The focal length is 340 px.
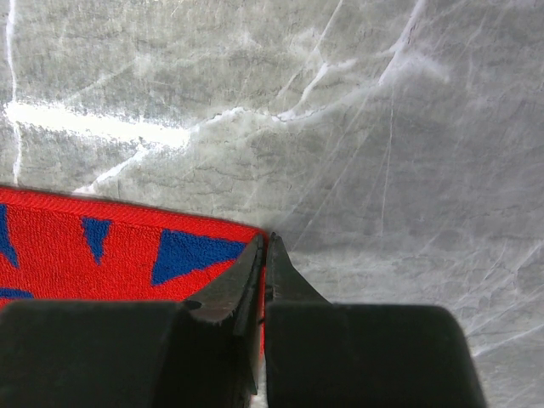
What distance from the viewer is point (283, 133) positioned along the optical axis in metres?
0.125

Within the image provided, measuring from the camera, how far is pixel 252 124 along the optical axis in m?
0.123

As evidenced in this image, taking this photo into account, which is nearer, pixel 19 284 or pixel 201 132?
pixel 201 132

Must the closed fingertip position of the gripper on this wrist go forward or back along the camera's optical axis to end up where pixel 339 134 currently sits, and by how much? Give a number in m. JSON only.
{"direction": "back", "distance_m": 0.024}

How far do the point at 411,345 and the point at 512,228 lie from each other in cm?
14.7

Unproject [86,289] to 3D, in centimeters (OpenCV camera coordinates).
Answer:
(-9.5, 4.3, 16.4)

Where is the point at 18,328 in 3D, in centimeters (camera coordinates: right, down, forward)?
(-2.6, 1.2, 3.2)

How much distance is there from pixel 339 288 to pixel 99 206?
11.7 cm

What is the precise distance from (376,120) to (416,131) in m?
0.016

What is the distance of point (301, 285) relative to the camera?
90mm

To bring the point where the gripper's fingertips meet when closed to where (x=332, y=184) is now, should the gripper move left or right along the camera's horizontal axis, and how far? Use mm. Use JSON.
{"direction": "right", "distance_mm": 27}

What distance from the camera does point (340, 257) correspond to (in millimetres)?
156

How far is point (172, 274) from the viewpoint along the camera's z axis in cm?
15.9

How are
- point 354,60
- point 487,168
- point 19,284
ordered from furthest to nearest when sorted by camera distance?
point 19,284
point 487,168
point 354,60

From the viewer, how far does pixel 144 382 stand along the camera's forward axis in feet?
0.097

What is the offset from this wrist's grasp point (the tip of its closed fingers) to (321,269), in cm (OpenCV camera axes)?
(2.6, 1.4, 1.1)

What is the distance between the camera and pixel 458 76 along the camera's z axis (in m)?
0.114

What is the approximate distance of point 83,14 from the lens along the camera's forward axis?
0.105 meters

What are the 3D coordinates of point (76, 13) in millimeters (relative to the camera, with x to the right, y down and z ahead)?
(-64, -60, 105)

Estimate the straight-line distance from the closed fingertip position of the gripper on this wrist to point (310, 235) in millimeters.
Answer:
20

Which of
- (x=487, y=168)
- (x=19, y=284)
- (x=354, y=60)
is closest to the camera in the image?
(x=354, y=60)

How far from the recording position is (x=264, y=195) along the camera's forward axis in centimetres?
13.9

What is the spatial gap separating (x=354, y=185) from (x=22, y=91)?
0.128 meters

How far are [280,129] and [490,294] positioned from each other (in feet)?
0.451

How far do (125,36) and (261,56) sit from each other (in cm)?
4.5
